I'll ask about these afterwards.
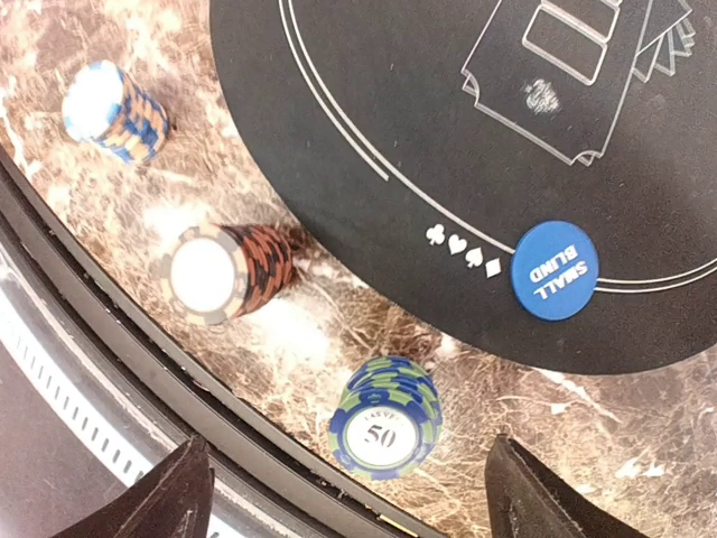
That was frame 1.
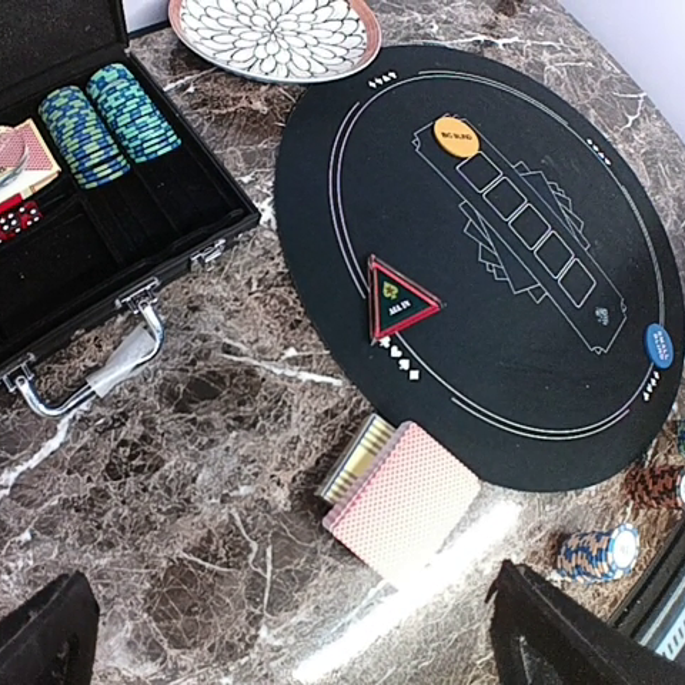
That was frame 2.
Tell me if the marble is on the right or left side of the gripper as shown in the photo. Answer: left
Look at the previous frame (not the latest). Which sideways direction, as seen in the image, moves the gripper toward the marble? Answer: right
